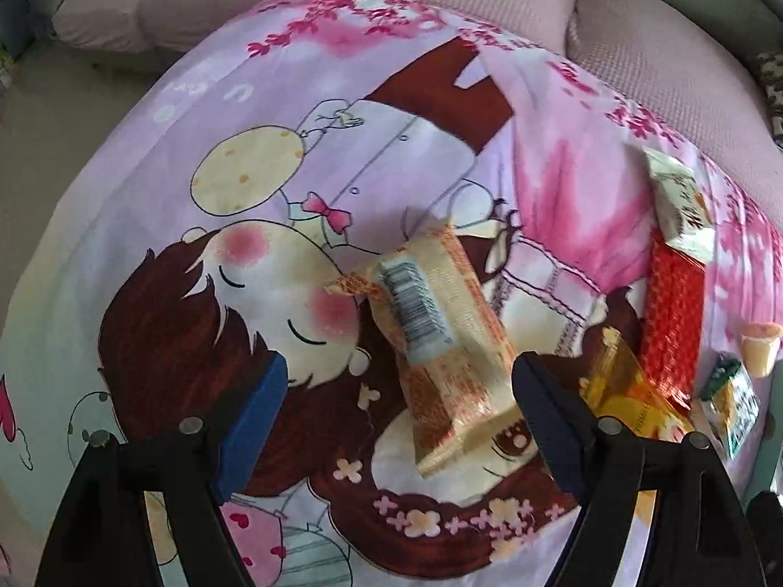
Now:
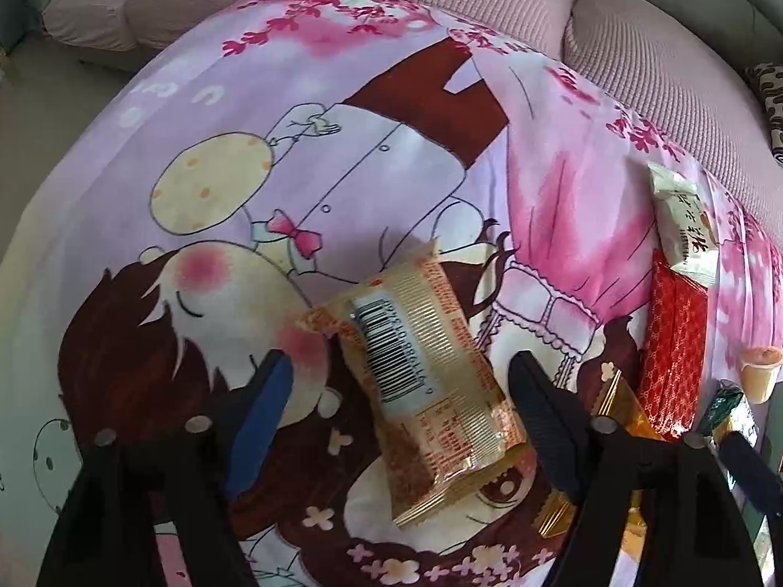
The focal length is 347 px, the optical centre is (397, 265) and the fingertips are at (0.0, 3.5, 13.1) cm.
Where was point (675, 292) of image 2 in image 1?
[673, 266]
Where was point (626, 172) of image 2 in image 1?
[624, 157]
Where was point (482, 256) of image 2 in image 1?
[492, 231]
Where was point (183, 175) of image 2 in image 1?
[221, 164]
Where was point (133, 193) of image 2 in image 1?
[172, 181]
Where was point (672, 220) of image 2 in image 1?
[668, 200]
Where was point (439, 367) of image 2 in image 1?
[456, 320]
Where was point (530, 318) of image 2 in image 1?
[536, 286]
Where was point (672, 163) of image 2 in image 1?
[670, 149]
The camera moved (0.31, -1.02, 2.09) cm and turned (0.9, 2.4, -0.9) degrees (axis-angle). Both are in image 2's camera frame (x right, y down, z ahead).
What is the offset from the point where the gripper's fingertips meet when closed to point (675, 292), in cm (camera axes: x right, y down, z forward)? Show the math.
Match in image 1: (673, 266)
Lens distortion: noticeable, but triangulation still works here
With the camera's turn undone = (673, 266) rotated by (-0.9, -2.4, 0.9) degrees = (650, 275)
Parallax in x = 650 − 675 = -25 px
Pixels from centre = 650 − 397 = 253 px
Depth = (focal length × move right − pixels from centre × move ahead) / parallax = (347 × 0.31 − 253 × 2.09) / (-25) = (107.57 − 528.77) / (-25) = -421.2 / (-25) = 16.8 cm
Right of the camera ≈ 17.8 cm
Down from the camera ≈ 1.7 cm
Offset = (right, down, depth) − fingertips = (17.8, 1.7, 16.8) − (0.0, 3.5, 13.1) = (17.8, -1.8, 3.7) cm
If I closed now, would that point be between the fingertips? no
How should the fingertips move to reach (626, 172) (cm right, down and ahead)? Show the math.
Match in image 1: (624, 157)
Lens distortion: too large to triangulate
Depth ≈ 19.4 cm
Right of the camera ≈ 15.8 cm
Down from the camera ≈ -6.4 cm
Offset = (right, down, depth) − fingertips = (15.8, -6.4, 19.4) − (0.0, 3.5, 13.1) = (15.8, -9.9, 6.3) cm
If I closed now, would that point be between the fingertips? no
